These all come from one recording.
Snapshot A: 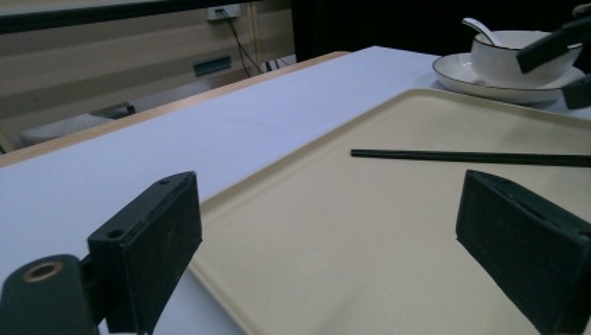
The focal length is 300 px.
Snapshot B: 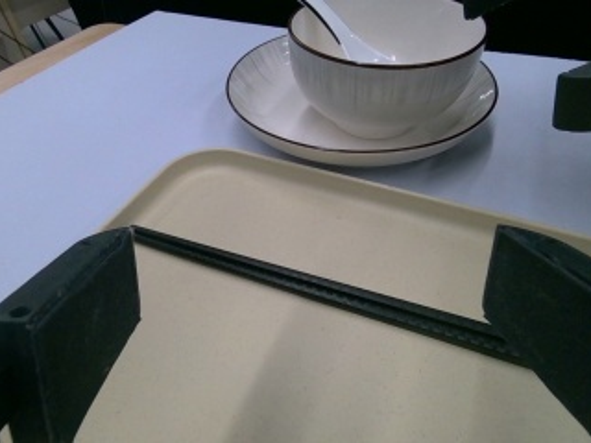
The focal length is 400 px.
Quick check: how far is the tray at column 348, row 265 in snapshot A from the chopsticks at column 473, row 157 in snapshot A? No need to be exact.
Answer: 7 inches
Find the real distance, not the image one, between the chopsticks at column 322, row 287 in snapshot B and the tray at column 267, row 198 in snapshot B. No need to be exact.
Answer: 3 inches
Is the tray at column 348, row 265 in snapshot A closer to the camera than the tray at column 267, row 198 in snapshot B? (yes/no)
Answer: yes
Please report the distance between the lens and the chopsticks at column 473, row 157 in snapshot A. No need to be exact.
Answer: 11 inches
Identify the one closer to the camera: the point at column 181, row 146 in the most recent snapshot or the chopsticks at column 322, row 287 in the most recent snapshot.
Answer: the chopsticks at column 322, row 287 in the most recent snapshot
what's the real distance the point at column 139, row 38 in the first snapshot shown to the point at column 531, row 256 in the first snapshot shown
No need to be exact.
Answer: 58 inches
